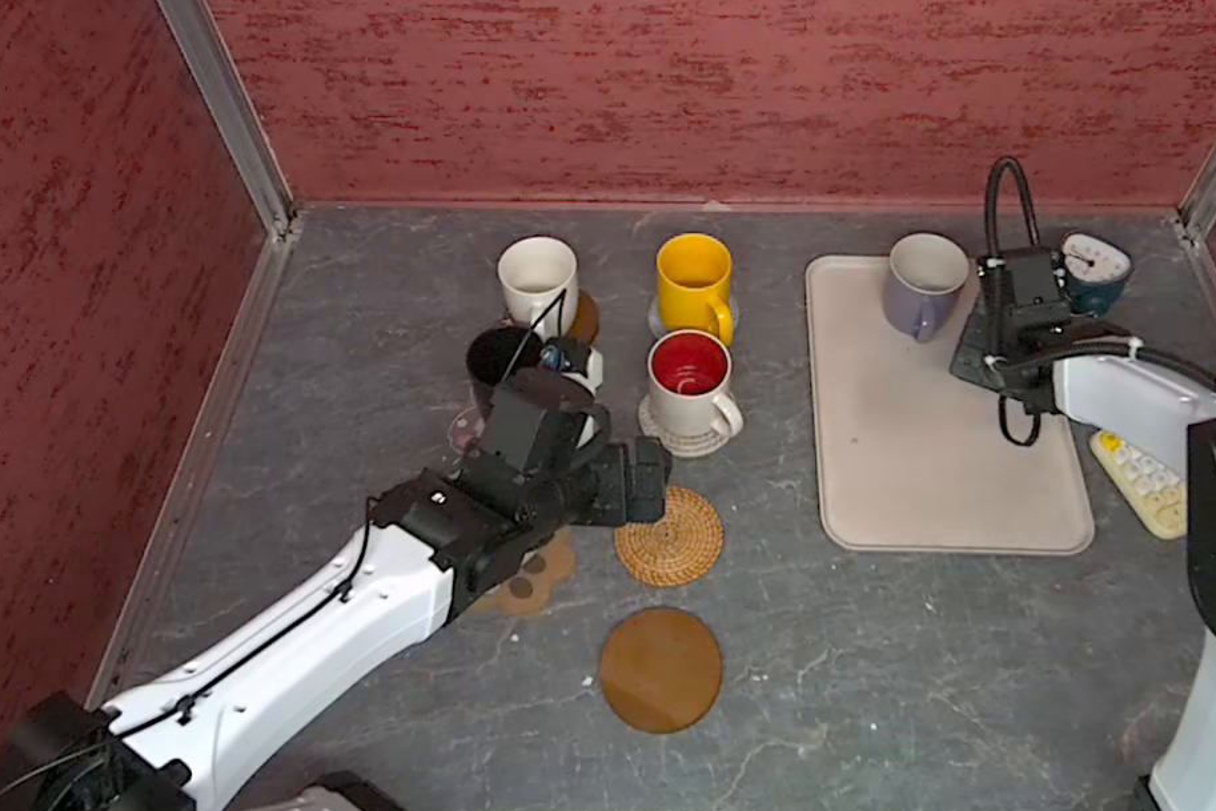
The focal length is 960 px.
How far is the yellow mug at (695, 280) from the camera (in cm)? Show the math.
True size ≈ 11.8 cm
Opposite edges: (695, 228), (695, 333)
Size in the image = 333 - 228 = 105 px
Distance = focal length · true size / size in the image = 960 · 11.8 / 105 = 107.9 cm
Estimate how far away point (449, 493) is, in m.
0.617
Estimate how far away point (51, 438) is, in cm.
84.7
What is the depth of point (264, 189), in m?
1.236
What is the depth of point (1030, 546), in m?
0.943
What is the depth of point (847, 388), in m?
1.068
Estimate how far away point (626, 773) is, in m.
0.823
